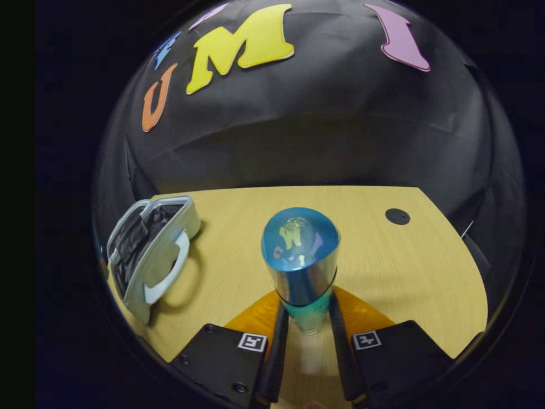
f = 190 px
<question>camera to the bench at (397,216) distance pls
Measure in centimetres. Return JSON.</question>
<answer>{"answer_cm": 26.4}</answer>
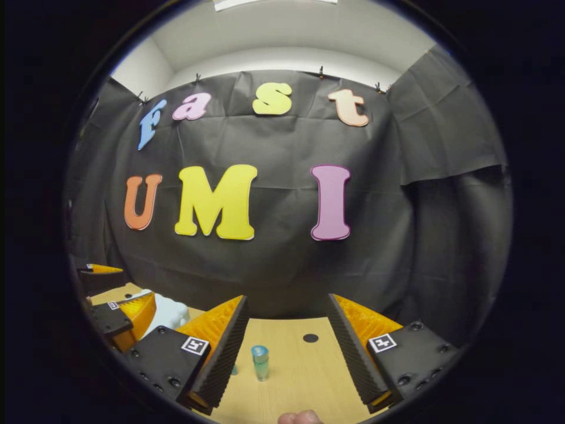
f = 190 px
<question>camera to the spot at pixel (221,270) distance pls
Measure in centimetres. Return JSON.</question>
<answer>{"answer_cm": 62.6}</answer>
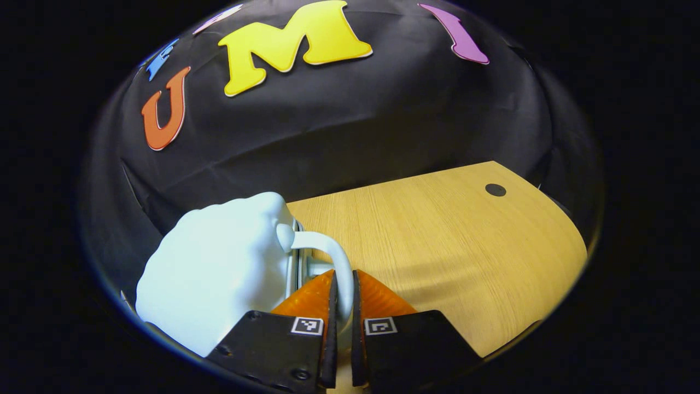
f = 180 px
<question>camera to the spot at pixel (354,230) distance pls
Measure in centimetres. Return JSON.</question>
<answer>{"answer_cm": 32.4}</answer>
